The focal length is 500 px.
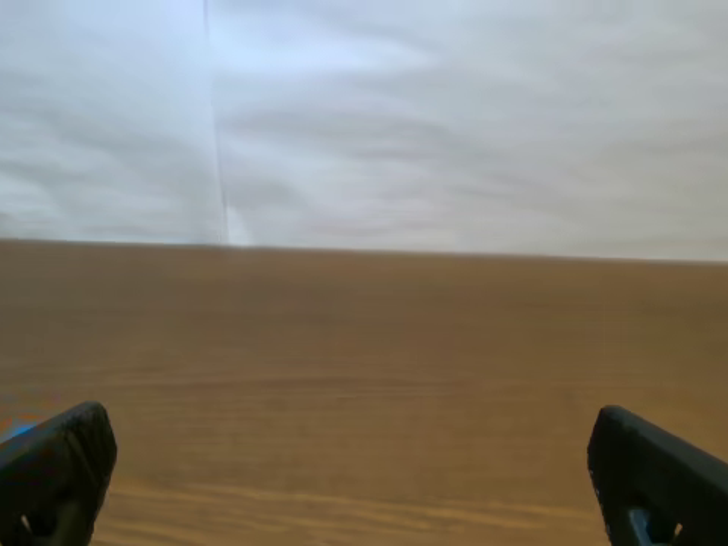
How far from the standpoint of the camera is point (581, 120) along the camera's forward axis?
574 mm

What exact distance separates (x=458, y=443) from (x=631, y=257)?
41.4 cm

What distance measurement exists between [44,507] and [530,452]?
34.3 cm

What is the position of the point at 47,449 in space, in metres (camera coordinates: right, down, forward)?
(-0.052, 0.029, 0.080)

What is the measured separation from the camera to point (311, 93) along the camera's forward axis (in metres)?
0.584

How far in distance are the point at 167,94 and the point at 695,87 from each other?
1.971 feet

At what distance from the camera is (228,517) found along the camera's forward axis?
311mm

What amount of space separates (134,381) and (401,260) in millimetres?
347

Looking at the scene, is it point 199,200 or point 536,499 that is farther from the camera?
point 199,200

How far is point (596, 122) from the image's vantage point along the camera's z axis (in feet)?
1.883

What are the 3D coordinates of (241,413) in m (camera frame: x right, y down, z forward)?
(-0.098, 0.113, 0.394)

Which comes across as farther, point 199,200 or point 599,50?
point 199,200

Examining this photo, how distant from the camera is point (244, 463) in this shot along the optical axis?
34.9 cm

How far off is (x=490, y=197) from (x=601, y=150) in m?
0.134

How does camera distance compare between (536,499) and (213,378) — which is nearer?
(536,499)

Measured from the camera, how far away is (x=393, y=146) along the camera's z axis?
604mm

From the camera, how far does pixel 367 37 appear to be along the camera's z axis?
0.554 m

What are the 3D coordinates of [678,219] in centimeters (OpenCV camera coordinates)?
(38.5, -6.6, 61.7)

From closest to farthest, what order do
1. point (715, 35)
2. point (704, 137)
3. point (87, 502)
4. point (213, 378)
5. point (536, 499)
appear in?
point (87, 502), point (536, 499), point (213, 378), point (715, 35), point (704, 137)

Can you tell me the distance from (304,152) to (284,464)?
0.390 metres

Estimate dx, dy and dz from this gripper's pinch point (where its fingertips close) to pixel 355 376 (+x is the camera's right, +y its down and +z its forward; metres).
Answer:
(-0.005, 0.060, 0.337)

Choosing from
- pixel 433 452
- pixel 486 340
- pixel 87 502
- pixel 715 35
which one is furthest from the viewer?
pixel 715 35

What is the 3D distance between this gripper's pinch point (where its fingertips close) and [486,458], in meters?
0.291

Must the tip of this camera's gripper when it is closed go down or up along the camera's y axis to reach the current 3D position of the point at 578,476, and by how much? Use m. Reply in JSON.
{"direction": "down", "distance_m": 0.109}

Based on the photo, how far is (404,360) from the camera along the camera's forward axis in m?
0.459

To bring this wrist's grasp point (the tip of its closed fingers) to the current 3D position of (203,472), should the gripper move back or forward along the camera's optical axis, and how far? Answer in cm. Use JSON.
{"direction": "forward", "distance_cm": 24.2}

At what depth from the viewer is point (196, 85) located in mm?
587
